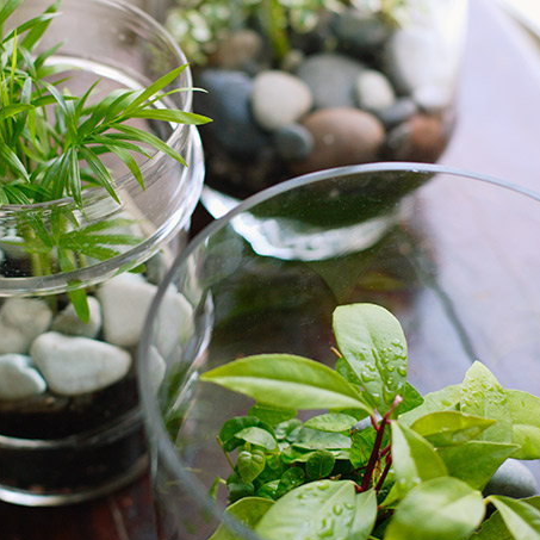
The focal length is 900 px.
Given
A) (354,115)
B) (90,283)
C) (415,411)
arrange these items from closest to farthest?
1. (415,411)
2. (90,283)
3. (354,115)

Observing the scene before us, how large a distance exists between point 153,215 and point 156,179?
27 millimetres

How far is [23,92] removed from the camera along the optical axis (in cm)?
42

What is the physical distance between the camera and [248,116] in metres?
0.64

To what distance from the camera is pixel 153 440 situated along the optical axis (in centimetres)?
35

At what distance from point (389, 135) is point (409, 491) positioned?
0.39m

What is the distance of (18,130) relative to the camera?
424mm

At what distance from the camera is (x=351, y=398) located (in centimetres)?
34

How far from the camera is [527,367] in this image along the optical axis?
0.52 m

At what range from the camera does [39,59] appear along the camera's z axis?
1.51ft

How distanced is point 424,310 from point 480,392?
0.47ft

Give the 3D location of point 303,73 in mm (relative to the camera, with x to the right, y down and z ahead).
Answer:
(25, -149, 681)

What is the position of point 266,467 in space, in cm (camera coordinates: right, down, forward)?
(0, 9, 39)

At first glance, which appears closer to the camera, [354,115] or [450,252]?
[450,252]

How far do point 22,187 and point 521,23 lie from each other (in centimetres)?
70

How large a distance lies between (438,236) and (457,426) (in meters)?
0.19

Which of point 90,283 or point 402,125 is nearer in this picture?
point 90,283

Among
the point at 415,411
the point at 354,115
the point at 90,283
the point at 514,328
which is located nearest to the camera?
the point at 415,411

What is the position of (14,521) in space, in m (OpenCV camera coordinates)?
(-0.15, 0.15, 0.54)

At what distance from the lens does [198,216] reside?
26.4 inches

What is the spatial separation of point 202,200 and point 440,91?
0.20 m

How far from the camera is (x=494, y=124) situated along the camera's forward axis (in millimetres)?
766

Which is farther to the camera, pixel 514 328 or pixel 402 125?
pixel 402 125
